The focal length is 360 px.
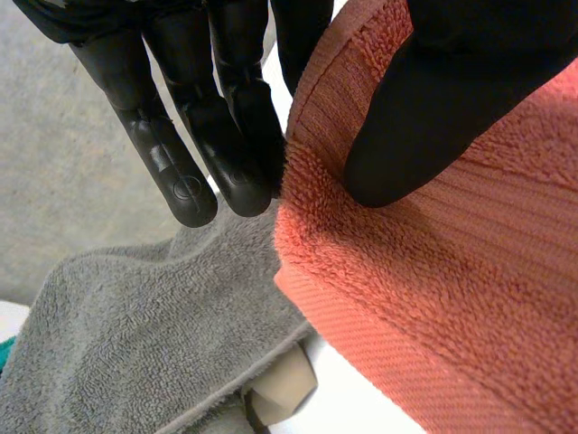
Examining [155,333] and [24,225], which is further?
[24,225]

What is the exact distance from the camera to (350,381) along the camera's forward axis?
200 millimetres

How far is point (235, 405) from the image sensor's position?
23.8 cm

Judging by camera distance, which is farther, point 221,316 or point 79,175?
point 79,175

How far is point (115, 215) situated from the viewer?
2.061 ft

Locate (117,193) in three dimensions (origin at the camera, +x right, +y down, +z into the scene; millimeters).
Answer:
(-303, -46, 621)

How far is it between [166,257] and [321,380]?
0.174m

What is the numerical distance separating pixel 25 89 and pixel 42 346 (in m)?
0.454

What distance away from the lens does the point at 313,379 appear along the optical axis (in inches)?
8.60

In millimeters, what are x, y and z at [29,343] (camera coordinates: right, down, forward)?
(-194, 92, 261)

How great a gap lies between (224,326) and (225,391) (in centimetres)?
4.0

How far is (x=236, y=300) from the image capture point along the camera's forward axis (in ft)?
0.823

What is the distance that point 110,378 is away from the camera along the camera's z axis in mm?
231

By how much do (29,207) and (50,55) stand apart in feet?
0.789

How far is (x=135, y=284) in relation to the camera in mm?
246

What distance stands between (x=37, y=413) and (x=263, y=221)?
0.657 ft

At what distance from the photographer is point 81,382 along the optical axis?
23.1 cm

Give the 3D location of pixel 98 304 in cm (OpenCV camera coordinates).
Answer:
(-13.8, 6.1, 25.4)

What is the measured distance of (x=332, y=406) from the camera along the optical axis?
0.664 ft

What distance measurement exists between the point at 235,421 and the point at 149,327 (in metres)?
0.084
